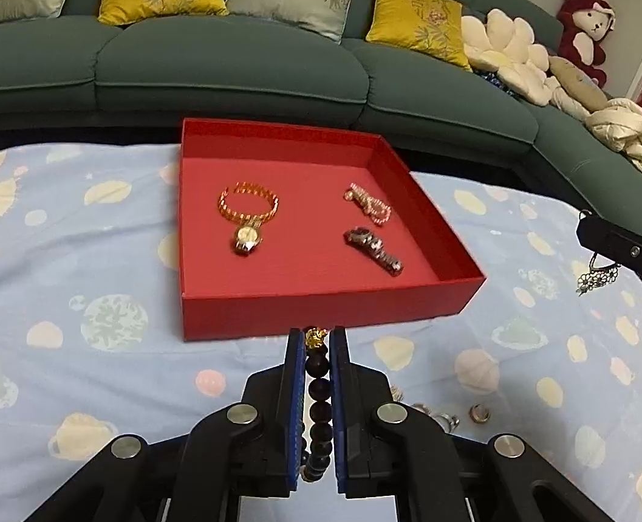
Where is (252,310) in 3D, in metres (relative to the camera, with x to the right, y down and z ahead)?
(-0.043, 0.031, 0.234)

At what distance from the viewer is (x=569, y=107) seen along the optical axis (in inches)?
55.20

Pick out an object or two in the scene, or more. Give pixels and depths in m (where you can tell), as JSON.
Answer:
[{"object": "gold watch", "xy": [249, 217], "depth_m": 0.337}, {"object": "silver watch band", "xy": [375, 250]}, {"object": "red tray", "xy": [319, 309], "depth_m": 0.253}, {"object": "dark bead bracelet", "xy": [320, 402]}]

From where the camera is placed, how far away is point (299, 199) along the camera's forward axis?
1.278 feet

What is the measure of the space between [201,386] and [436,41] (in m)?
1.372

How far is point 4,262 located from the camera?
226mm

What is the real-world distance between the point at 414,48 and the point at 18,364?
1.384 metres

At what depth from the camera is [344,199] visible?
16.20 inches

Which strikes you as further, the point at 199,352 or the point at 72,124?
the point at 72,124

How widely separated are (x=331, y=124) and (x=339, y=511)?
0.941 m

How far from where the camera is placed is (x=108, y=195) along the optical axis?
0.318 metres

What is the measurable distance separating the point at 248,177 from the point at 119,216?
0.145 m

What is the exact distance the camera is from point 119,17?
82.6 centimetres

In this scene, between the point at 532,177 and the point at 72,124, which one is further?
the point at 532,177

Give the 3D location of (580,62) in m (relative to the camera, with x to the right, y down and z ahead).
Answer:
(1.476, -1.103, 1.531)

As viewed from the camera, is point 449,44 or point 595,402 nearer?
point 595,402

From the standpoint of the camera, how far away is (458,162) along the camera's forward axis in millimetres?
1333

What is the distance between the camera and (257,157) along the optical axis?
16.38 inches
